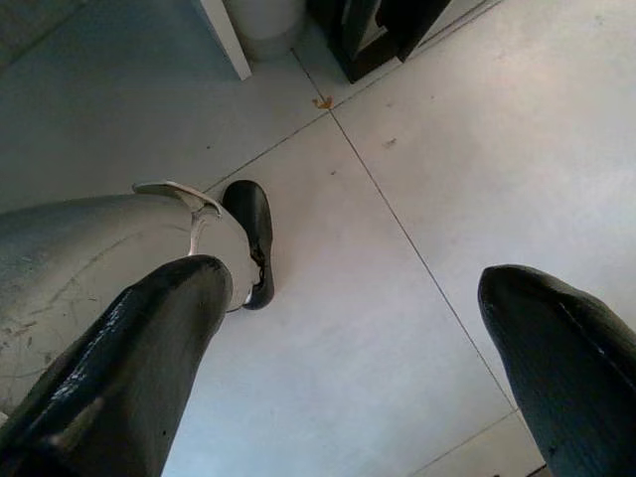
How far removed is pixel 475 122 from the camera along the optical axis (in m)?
0.608

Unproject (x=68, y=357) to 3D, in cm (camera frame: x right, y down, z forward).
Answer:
(-3.8, 1.8, 6.2)

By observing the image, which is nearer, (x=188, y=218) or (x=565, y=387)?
(x=565, y=387)

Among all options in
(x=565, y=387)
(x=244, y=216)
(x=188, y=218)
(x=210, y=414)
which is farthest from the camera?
(x=210, y=414)

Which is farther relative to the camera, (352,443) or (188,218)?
(352,443)

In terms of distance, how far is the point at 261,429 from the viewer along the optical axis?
0.665 metres

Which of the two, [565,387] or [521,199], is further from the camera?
[521,199]

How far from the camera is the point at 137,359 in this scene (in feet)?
0.204

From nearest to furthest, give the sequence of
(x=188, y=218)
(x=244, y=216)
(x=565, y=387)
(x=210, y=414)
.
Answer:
(x=565, y=387) → (x=188, y=218) → (x=244, y=216) → (x=210, y=414)

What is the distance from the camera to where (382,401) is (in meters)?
0.653

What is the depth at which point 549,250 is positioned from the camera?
2.096 ft

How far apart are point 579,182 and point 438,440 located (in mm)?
481

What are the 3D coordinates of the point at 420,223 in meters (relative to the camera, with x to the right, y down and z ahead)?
(0.166, -0.023, 0.625)

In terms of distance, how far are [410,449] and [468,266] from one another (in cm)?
32.3

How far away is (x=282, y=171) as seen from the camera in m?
0.614

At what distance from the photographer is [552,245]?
2.093ft

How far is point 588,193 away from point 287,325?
0.527 metres

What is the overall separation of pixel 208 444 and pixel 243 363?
0.161m

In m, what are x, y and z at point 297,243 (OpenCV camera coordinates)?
(-0.027, 0.010, 0.627)

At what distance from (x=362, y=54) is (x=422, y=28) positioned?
0.096m

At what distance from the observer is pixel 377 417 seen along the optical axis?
65.6 centimetres

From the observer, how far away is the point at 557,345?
0.236 feet

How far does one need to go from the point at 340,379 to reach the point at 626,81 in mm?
652
